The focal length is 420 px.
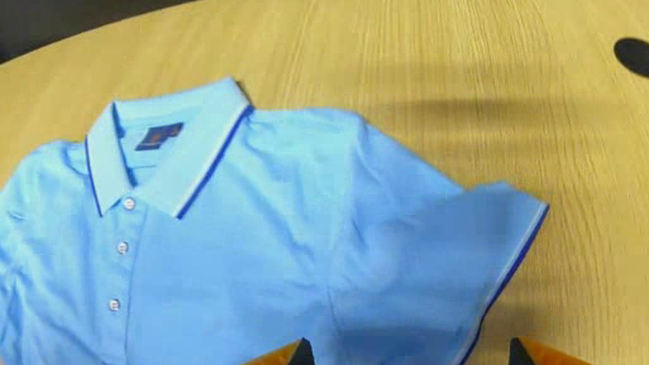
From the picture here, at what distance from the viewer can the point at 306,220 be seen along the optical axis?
0.234m

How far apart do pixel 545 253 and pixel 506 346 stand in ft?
0.206

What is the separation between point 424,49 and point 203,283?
0.247 meters

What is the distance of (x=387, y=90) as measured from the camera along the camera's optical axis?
27.9 cm

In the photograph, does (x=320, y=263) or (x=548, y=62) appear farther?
(x=548, y=62)

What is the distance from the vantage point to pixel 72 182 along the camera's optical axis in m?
0.307

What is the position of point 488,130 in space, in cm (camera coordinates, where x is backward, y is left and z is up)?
(-24.2, -10.4, 3.8)

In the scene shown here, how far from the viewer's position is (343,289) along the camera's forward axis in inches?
8.41

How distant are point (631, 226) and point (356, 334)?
0.174 m

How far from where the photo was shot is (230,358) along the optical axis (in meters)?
0.210

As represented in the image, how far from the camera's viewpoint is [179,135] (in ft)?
0.971

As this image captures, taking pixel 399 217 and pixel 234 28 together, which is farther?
pixel 234 28

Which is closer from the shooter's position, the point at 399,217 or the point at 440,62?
the point at 399,217

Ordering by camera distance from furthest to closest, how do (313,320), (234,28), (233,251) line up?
1. (234,28)
2. (233,251)
3. (313,320)

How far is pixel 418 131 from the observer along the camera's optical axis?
0.255 metres

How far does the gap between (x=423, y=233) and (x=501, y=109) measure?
0.371ft

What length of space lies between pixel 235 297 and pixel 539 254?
17.5 cm

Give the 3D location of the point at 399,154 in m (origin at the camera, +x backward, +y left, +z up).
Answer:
(-0.247, -0.046, 0.020)

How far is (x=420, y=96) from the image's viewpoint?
0.269 m

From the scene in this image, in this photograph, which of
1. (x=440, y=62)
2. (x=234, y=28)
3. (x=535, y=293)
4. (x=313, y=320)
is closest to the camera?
(x=535, y=293)

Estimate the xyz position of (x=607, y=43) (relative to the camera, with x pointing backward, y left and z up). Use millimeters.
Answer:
(-256, -228, 133)

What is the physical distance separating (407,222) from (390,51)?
16.2 centimetres

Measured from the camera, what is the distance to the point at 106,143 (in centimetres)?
31.5
